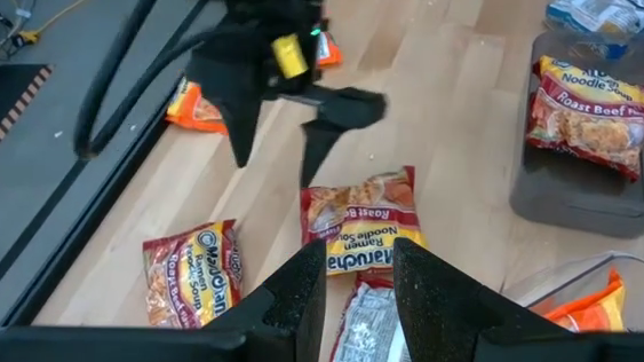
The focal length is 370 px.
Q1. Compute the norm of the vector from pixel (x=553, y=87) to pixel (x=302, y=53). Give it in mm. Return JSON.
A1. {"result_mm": 267}

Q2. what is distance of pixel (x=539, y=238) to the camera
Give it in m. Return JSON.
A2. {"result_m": 0.366}

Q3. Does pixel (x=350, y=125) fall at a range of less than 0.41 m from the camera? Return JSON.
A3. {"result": true}

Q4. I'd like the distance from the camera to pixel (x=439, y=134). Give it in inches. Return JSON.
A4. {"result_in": 17.8}

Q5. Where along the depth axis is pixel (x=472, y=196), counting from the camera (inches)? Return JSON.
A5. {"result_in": 15.9}

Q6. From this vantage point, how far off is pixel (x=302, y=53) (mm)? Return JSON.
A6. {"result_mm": 286}

